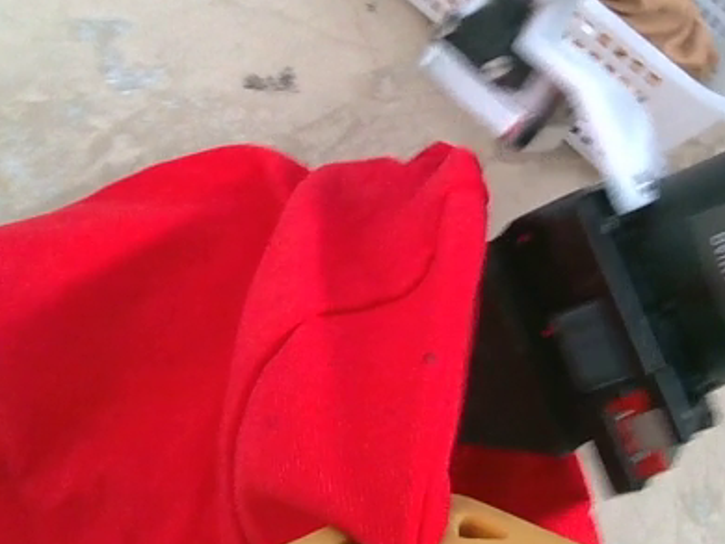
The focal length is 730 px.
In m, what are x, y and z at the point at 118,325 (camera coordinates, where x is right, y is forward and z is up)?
(-0.089, 0.271, -0.020)

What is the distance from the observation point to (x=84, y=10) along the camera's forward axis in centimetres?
39.6

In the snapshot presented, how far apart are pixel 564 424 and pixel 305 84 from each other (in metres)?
0.279

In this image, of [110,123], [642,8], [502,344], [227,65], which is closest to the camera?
[502,344]

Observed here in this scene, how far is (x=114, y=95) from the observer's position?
0.372 m

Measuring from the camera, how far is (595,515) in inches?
12.56

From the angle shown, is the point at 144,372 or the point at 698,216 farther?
the point at 144,372

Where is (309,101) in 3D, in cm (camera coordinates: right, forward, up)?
(-2.9, 40.4, 9.5)

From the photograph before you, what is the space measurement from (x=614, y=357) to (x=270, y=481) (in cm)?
9.2

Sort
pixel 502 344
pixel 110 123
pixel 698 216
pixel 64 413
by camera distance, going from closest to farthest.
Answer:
pixel 698 216 → pixel 502 344 → pixel 64 413 → pixel 110 123

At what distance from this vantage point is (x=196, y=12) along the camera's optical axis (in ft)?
1.369

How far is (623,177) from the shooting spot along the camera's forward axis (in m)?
0.171

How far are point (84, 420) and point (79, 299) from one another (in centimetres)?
4.3

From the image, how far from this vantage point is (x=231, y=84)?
39.5 centimetres

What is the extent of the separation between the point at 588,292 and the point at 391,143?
0.260m

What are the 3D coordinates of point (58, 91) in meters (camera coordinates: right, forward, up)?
(-0.149, 0.364, 0.089)

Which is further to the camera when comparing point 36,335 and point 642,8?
point 642,8

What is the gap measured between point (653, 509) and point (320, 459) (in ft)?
0.955

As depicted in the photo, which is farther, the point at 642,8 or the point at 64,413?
the point at 642,8

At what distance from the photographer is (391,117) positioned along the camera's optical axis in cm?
41.4

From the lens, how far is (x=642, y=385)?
15.4 centimetres

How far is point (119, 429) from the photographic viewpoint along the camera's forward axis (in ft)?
0.841

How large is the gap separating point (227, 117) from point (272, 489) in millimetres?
317
